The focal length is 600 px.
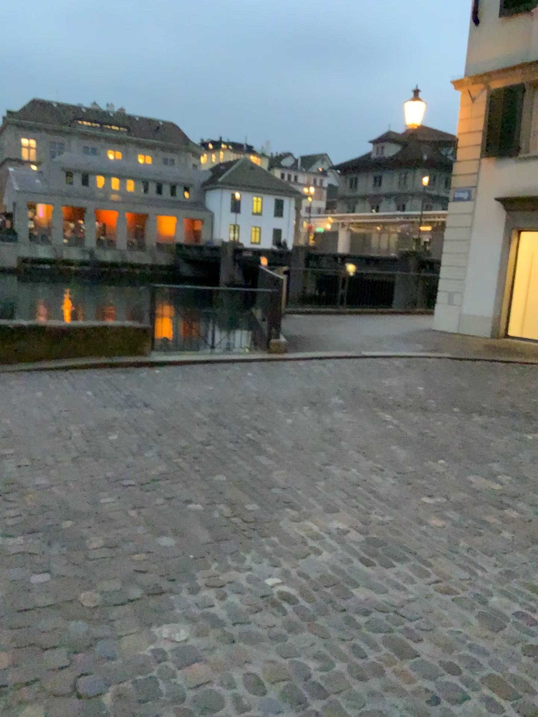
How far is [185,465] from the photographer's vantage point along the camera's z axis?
13.2 feet

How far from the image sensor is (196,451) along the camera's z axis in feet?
14.2

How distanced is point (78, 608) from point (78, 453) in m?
2.00

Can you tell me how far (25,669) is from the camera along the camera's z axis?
1924 millimetres

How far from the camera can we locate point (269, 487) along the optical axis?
370 centimetres

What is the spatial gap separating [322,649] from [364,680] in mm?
195

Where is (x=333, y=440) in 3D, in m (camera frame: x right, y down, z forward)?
(0.53, 0.73, 4.88)

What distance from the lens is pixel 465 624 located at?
229cm

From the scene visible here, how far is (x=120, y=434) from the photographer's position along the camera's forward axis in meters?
4.71

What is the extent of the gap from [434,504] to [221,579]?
1.53m

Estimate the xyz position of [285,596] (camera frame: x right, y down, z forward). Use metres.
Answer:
(0.07, 1.00, 2.42)

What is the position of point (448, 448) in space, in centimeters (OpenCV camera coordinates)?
(145, 78, 481)

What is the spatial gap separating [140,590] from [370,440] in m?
2.87

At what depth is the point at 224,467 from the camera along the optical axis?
4023 millimetres

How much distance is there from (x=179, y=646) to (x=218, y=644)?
14 centimetres

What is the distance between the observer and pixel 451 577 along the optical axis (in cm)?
265

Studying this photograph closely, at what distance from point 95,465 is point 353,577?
2.04 m

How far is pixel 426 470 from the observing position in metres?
4.17
